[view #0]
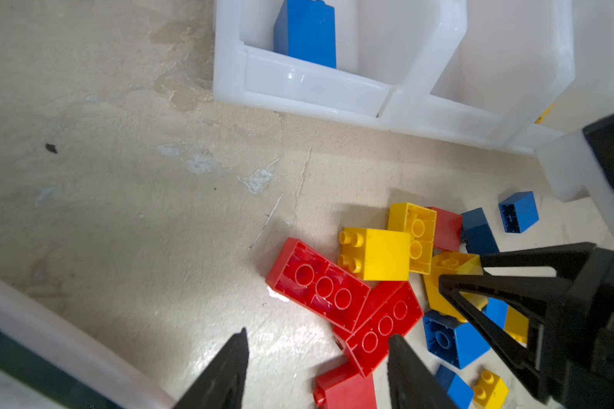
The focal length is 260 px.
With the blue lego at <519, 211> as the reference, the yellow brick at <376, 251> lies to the left in the picture.
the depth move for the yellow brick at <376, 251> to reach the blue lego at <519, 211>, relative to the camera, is farther
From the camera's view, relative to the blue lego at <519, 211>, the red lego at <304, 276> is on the left.
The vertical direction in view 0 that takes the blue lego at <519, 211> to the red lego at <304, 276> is down.
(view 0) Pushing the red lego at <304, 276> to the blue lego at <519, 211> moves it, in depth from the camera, farther
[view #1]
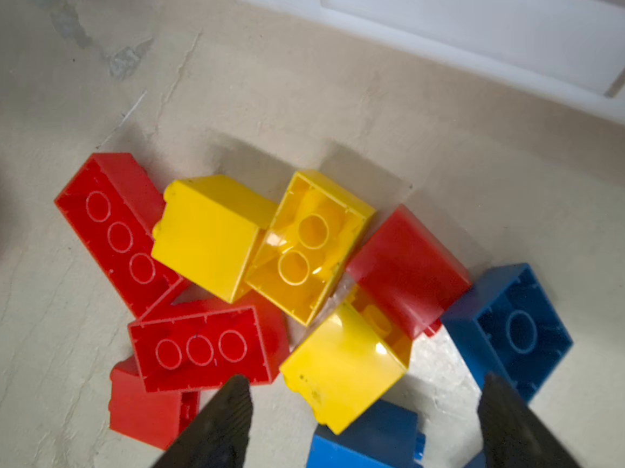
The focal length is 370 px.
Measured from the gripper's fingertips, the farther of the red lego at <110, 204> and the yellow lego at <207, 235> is the red lego.
